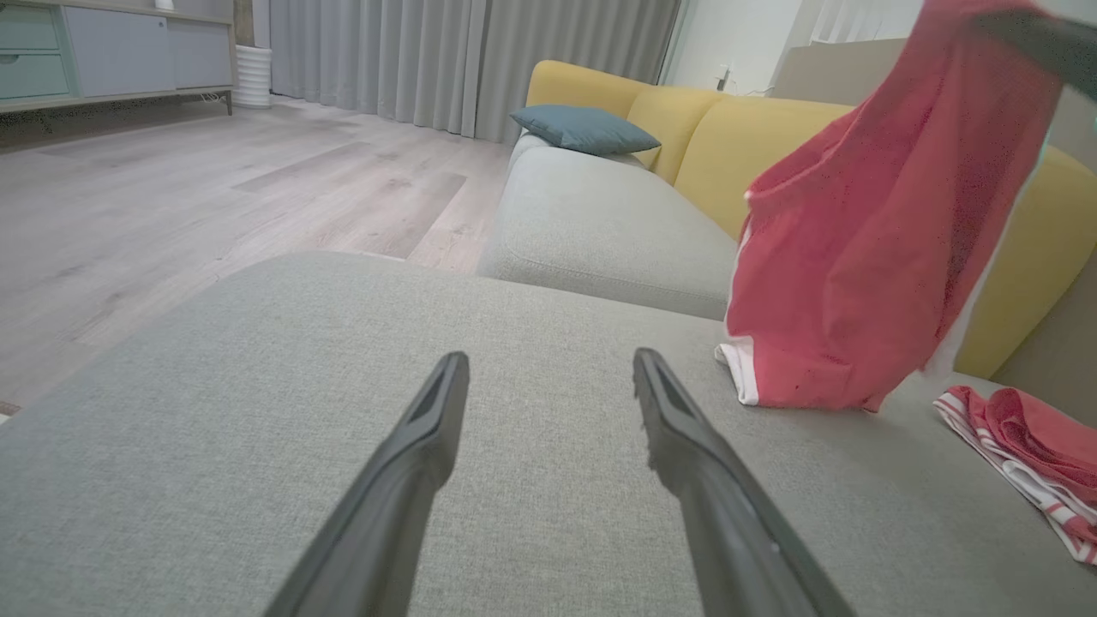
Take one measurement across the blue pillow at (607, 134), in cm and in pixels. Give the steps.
Actual span ~ 64.6 cm
Edge pixels: (512, 113), (659, 146)
Span in the image = sqrt((659 - 512)**2 + (146 - 113)**2) = 151 px
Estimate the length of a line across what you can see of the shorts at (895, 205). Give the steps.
Actual span ~ 14.2 cm
Edge pixels: (787, 156), (995, 251)
Span in the image = sqrt((995 - 787)**2 + (251 - 156)**2) = 229 px
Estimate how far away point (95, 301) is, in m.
0.822
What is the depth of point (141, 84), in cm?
178.6
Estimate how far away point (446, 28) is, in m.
3.135
